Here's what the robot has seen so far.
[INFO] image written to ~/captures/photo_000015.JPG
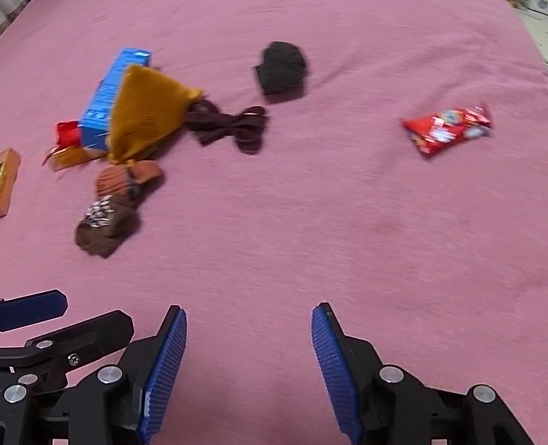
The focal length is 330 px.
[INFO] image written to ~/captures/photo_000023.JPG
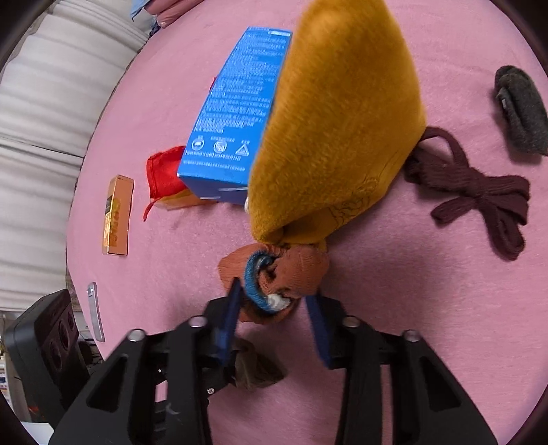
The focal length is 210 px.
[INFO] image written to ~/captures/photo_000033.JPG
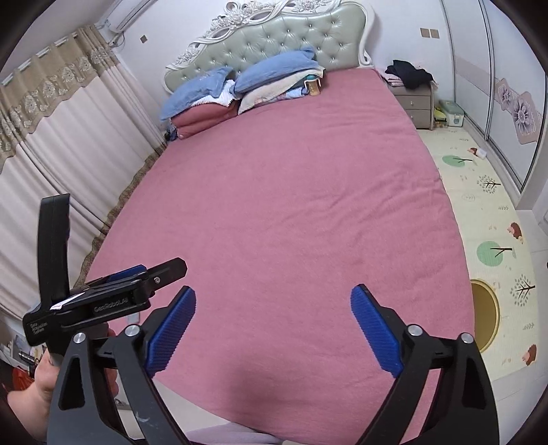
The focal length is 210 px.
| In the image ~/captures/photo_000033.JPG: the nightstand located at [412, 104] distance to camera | 115.9 cm |
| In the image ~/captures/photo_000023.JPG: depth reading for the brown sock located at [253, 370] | 12.0 cm |
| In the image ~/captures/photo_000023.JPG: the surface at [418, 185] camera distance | 10.8 cm |
